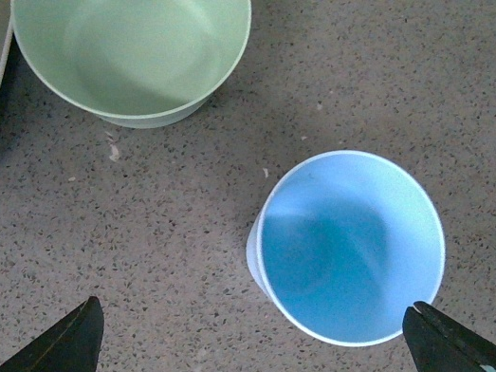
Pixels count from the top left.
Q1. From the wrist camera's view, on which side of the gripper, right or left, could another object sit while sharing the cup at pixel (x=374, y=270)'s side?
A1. right

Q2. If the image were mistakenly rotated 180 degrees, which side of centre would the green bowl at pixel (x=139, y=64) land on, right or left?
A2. right

